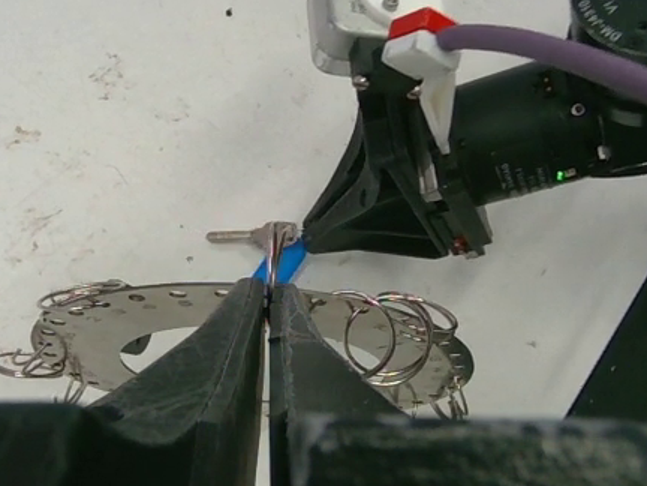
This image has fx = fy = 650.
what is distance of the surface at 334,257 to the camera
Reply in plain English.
The camera is 39.4 cm from the surface at 334,257.
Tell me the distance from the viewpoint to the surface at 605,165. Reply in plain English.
That's 27.5 cm.
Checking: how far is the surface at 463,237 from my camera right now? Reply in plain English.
Maybe 31.3 cm.
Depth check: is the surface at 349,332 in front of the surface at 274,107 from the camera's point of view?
Yes.
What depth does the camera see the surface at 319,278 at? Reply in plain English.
The depth is 38.6 cm.
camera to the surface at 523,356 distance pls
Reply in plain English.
The camera is 39.8 cm from the surface at 523,356.
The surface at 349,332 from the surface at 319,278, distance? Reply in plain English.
Roughly 21.3 cm in a straight line.
